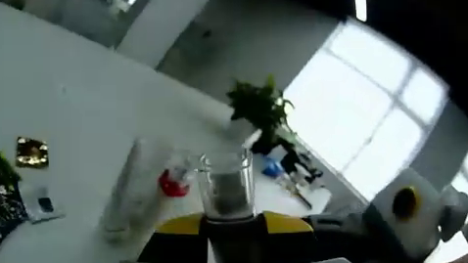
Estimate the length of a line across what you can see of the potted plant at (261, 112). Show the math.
True size ≈ 32.3 cm
Opposite edges: (241, 82), (276, 134)
Size in pixels = sqrt((276 - 241)^2 + (134 - 82)^2) = 63 px
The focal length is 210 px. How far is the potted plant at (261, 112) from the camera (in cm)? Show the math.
Depth = focal length * true size / size in pixels = 210 * 32.3 / 63 = 107.7 cm
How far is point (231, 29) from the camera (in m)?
2.87
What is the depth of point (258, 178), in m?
0.82
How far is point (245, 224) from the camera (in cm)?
9.5
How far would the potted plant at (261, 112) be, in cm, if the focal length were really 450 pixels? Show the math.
Depth = focal length * true size / size in pixels = 450 * 32.3 / 63 = 230.7 cm
